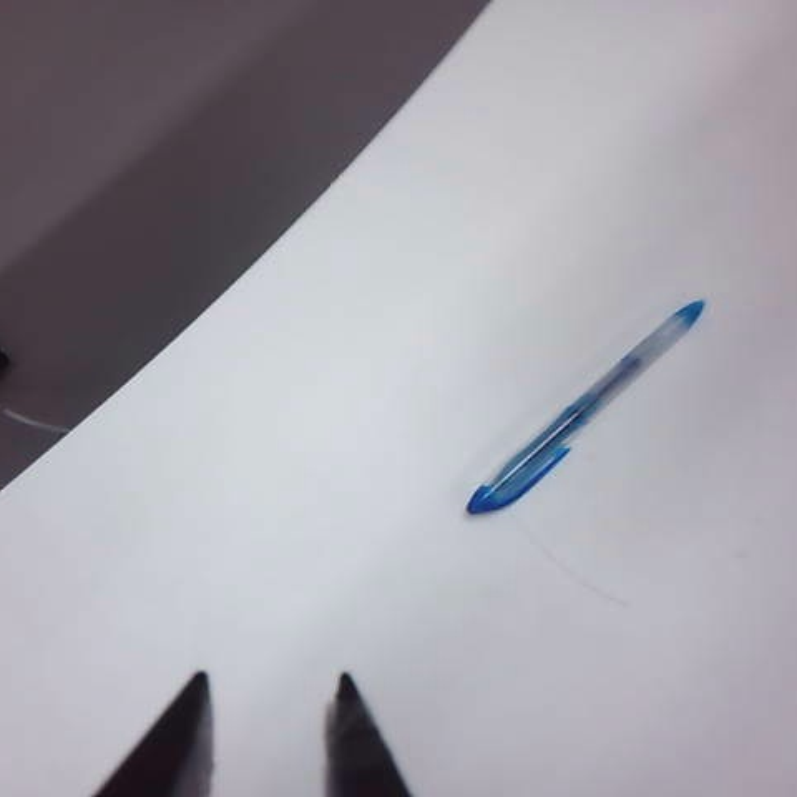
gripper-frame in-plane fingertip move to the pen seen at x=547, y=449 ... Right 0.10 meters and down 0.10 meters
